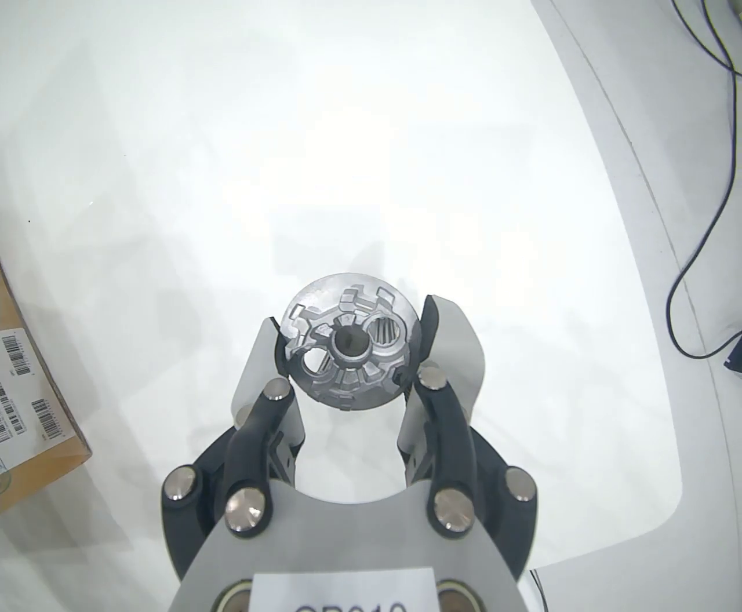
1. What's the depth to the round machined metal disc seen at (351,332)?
4.1 inches.
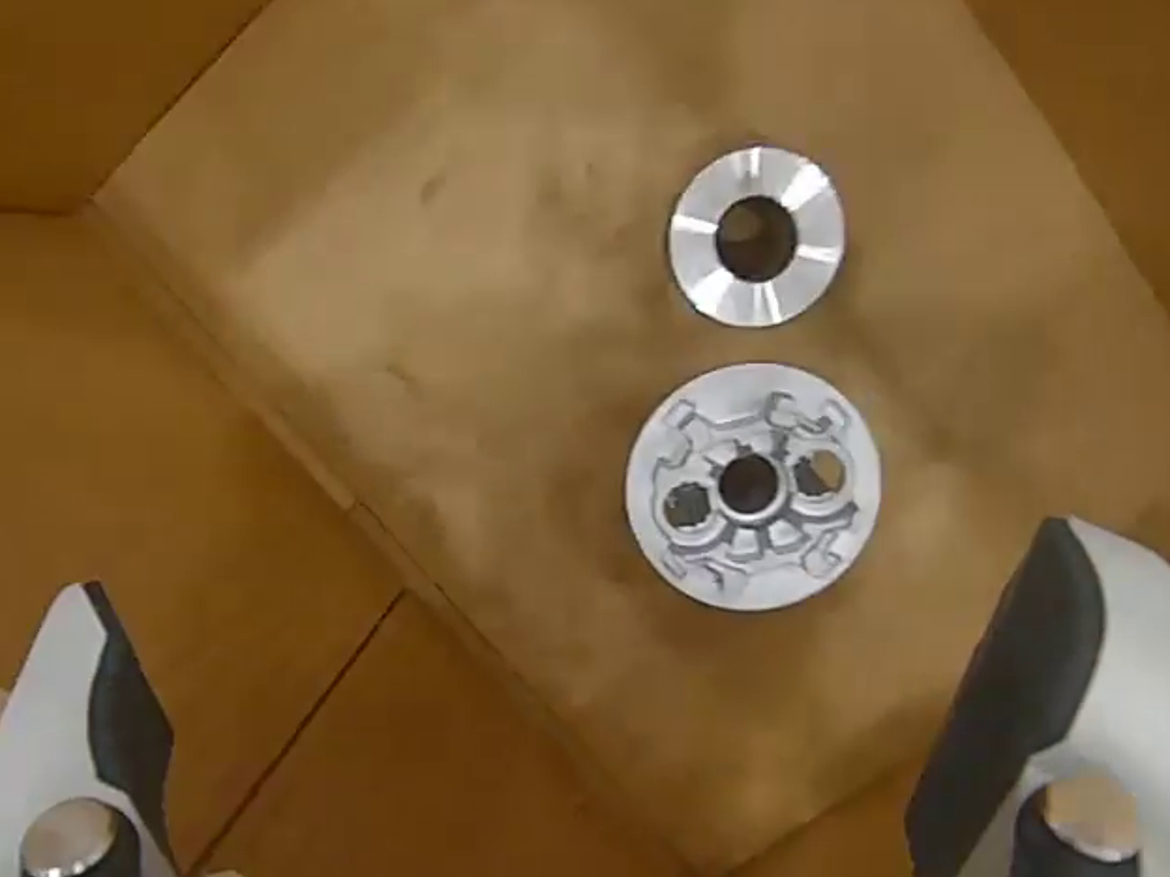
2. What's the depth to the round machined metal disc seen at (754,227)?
8.0 inches.
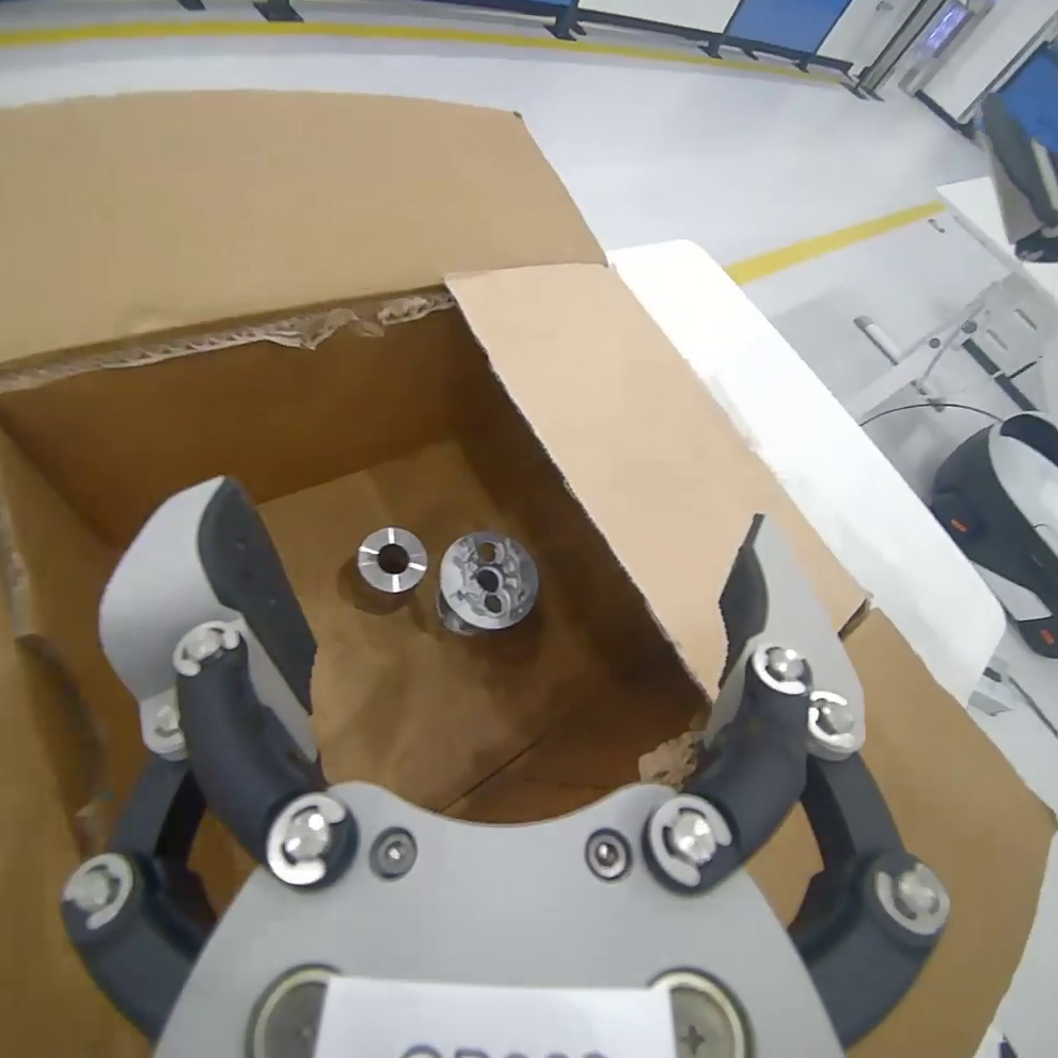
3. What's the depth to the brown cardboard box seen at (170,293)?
7.5 inches.
